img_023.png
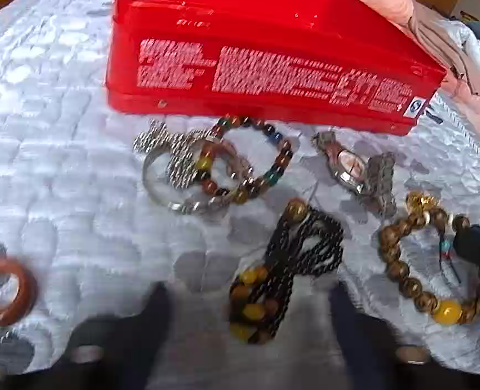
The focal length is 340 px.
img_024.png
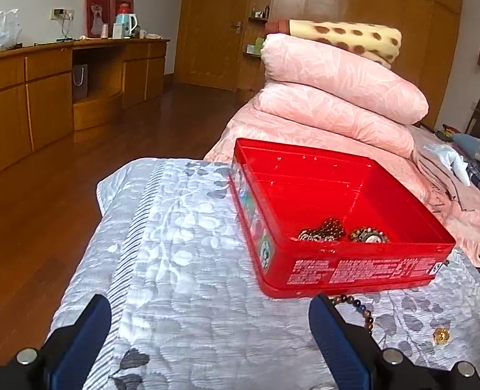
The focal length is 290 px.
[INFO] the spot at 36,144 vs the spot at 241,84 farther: the spot at 241,84
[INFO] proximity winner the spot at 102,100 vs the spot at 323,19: the spot at 102,100
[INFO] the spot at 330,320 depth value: 9.0 cm
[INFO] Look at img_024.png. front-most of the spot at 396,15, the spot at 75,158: the spot at 75,158
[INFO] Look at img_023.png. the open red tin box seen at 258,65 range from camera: 18.7 cm
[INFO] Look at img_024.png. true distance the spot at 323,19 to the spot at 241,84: 144.4 cm
